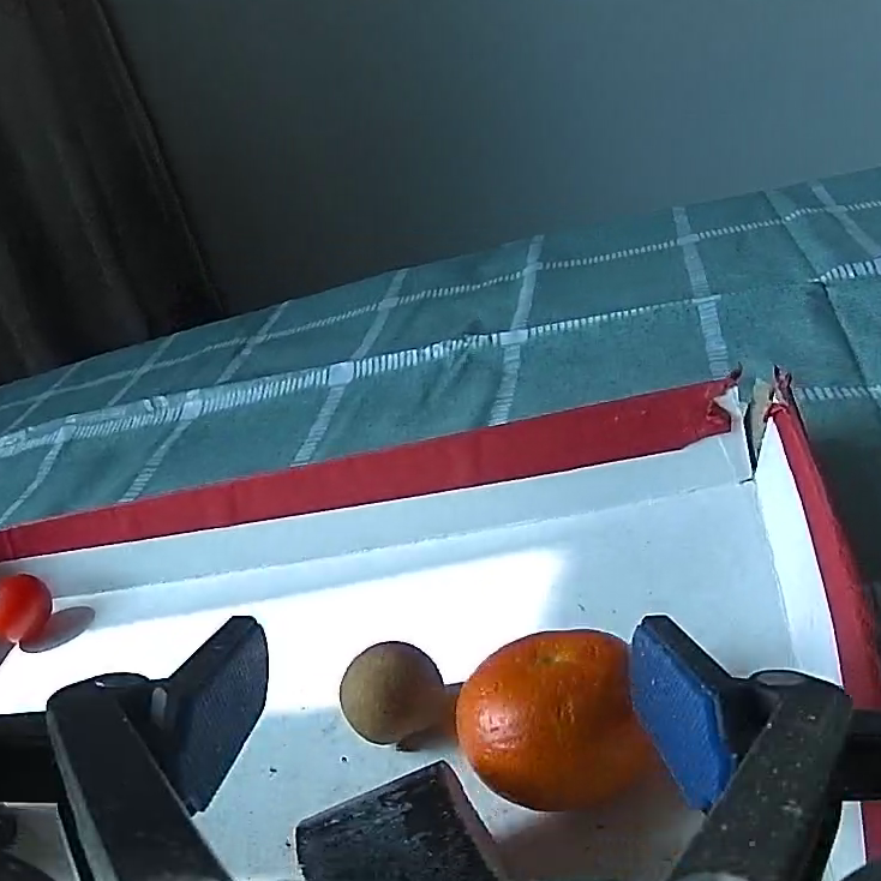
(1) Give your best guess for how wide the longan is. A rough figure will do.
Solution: roughly 3 centimeters
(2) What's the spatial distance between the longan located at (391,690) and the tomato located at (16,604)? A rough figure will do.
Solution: roughly 18 centimeters
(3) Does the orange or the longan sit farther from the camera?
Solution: the longan
